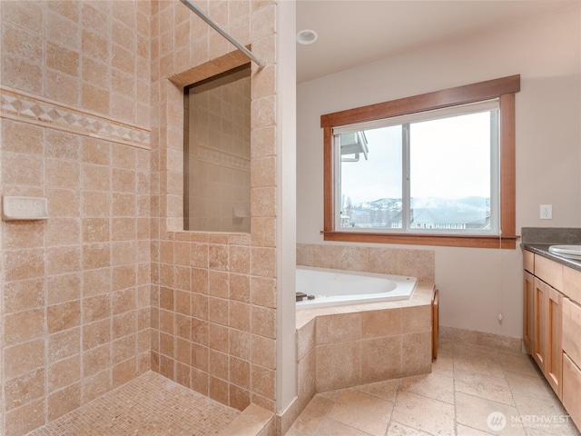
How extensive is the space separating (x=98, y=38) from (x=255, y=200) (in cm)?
120

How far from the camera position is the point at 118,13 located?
1.50 m

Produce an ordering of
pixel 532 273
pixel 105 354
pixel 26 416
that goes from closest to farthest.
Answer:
1. pixel 26 416
2. pixel 105 354
3. pixel 532 273

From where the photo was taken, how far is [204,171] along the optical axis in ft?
5.36

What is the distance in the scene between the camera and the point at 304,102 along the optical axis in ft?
9.84

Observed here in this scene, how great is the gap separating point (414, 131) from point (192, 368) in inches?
101

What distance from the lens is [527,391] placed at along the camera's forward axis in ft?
5.19

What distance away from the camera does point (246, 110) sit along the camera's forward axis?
4.72 ft

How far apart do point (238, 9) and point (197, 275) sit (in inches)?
52.9

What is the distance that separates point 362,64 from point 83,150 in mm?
2464

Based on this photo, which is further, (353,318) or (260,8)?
(353,318)

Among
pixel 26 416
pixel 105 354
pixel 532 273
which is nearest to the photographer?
pixel 26 416

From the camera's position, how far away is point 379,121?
264 cm

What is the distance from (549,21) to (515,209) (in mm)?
1401

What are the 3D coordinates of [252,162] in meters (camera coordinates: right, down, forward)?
(-0.18, -0.26, 1.29)

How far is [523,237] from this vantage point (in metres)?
2.08

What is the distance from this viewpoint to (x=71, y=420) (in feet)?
4.18

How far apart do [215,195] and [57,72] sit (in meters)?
0.90

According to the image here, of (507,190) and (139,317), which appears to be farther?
(507,190)

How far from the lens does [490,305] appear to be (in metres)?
2.19

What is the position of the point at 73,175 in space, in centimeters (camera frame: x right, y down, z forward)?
(-105, -20, 133)

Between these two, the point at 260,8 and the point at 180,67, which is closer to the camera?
the point at 260,8

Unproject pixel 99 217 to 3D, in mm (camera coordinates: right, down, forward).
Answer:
(-1003, -2, 1435)
